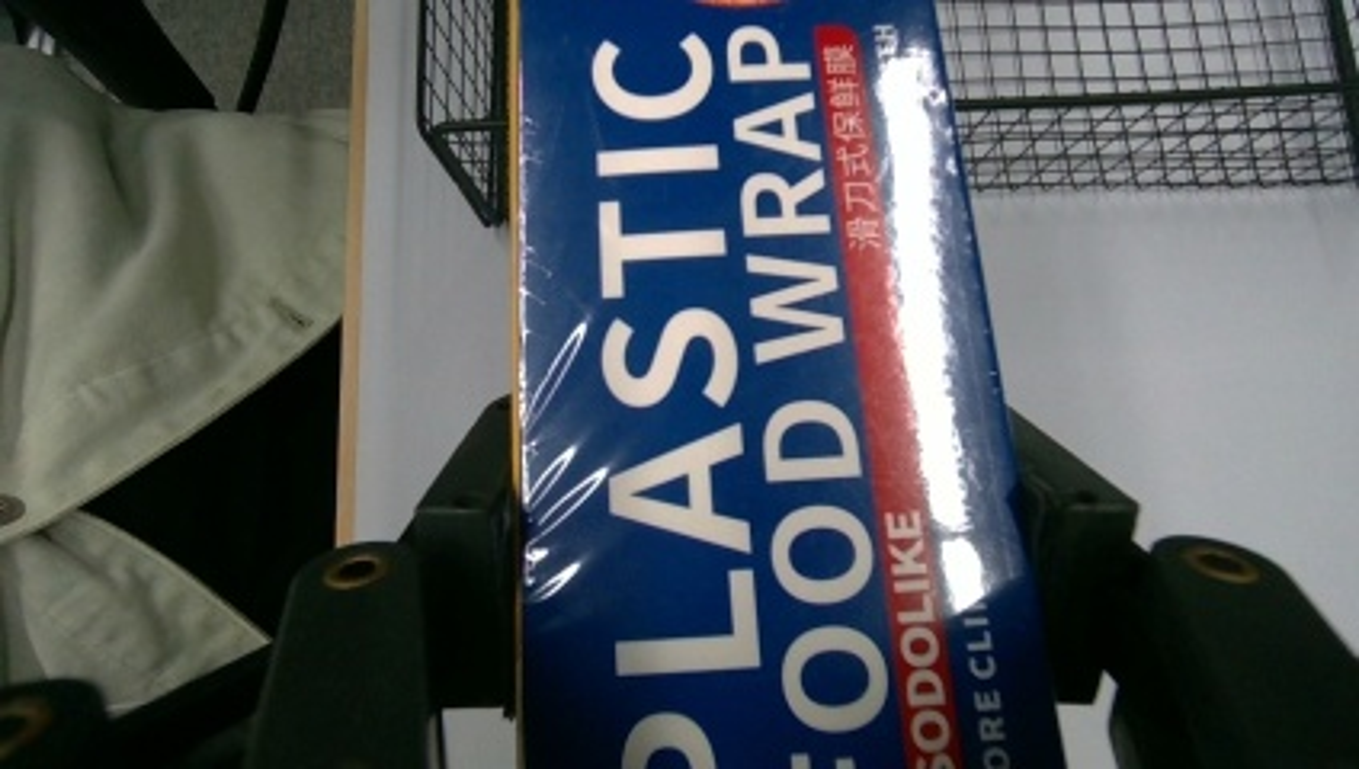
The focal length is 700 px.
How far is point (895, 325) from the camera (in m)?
0.066
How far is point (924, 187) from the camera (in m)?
0.070
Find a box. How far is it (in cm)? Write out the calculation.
Location: (780, 607)
Endpoints: (520, 389), (997, 380)
Apparent size = √((997 - 520)² + (389 - 380)²) = 477 px
True size ≈ 4.5 cm
Distance from the camera = focal length × true size / apparent size = 700 × 4.5 / 477 = 6.6 cm
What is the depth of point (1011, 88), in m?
0.299
